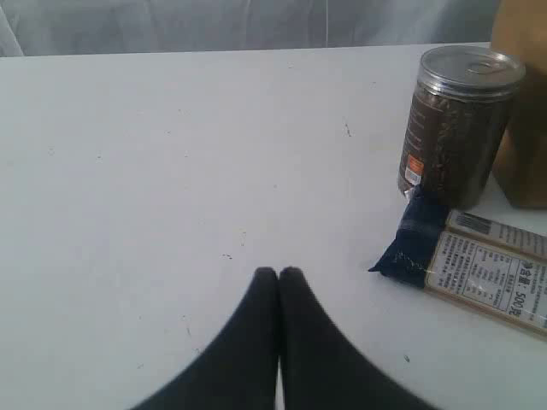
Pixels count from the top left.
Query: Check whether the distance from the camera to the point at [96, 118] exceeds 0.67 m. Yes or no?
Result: No
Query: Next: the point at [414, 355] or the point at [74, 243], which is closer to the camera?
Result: The point at [414, 355]
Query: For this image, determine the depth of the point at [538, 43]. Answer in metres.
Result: Approximately 0.330 m
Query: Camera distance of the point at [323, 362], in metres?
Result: Approximately 0.072 m
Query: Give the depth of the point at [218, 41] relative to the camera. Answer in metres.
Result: Approximately 0.741 m
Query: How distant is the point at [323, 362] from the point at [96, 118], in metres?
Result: Approximately 0.515 m
